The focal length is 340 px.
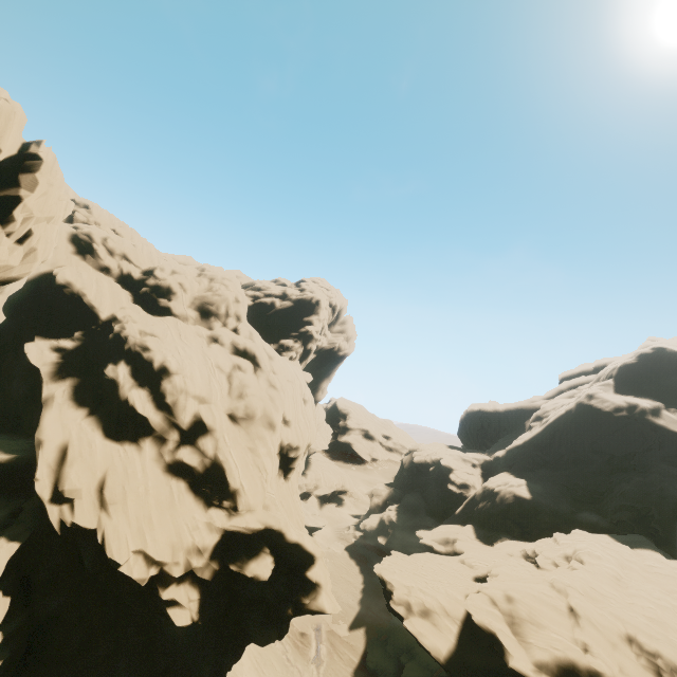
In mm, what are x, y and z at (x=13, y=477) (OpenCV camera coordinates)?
(-20735, 8867, 21578)

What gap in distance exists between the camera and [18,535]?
1895cm

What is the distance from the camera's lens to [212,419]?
2841 cm

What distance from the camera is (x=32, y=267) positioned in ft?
61.0

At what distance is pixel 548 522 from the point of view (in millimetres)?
46750

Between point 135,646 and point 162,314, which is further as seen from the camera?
point 162,314

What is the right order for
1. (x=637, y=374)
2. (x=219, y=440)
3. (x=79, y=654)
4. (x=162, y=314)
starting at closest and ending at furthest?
(x=79, y=654) → (x=219, y=440) → (x=162, y=314) → (x=637, y=374)

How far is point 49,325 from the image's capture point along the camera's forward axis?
1204 inches

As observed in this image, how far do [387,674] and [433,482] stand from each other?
3122 centimetres

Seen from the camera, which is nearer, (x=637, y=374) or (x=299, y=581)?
(x=299, y=581)

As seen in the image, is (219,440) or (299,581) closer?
(299,581)

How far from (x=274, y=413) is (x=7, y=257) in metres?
21.6

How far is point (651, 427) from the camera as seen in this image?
49312 mm

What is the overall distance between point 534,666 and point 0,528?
3520cm

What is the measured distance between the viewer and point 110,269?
3791 centimetres

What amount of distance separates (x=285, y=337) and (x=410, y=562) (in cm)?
3414

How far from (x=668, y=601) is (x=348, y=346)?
2057 inches

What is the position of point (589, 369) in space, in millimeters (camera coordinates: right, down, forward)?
(58169, 7225, 78375)

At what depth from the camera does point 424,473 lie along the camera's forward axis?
236 ft

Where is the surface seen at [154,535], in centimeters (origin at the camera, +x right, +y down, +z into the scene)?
(-1155, 1241, 2130)

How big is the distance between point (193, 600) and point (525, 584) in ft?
88.6

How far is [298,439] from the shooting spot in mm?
35562

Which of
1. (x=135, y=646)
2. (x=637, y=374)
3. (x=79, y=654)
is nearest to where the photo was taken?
(x=79, y=654)
